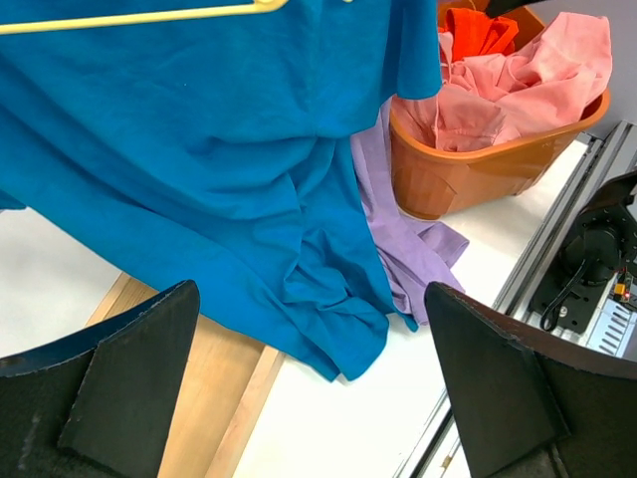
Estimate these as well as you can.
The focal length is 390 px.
[request] What distance is the spot at [215, 337] from the camera at? Tell me briefly.
[reply] Approximately 0.51 m.
[request] I want to know how far the spot at [91, 347] is from the camera. Tell me briefly.
[reply] Roughly 0.08 m from the viewpoint.
[request] What's the spatial distance between the spot at [29, 155] and the spot at [73, 356]? Tell me briefly.
[reply] approx 0.32 m
[request] The spot at [579, 185] closer than 0.4 m to the lens? Reply YES or NO.
[reply] NO.
[request] Report the depth value at the spot at [267, 456]. Answer in a sentence.
[reply] Its depth is about 0.44 m.
